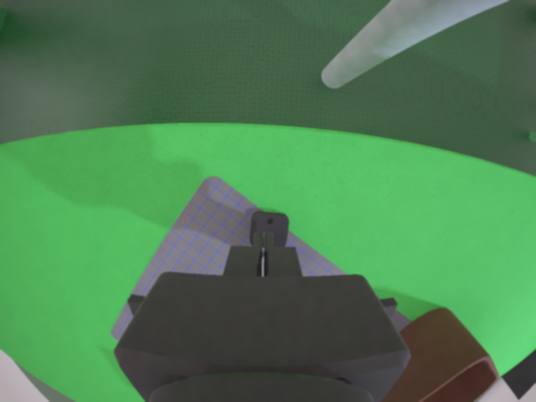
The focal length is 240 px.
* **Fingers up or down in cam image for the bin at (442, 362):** down
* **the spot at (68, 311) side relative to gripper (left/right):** left
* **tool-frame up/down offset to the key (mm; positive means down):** -12
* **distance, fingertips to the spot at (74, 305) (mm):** 235
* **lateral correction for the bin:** right
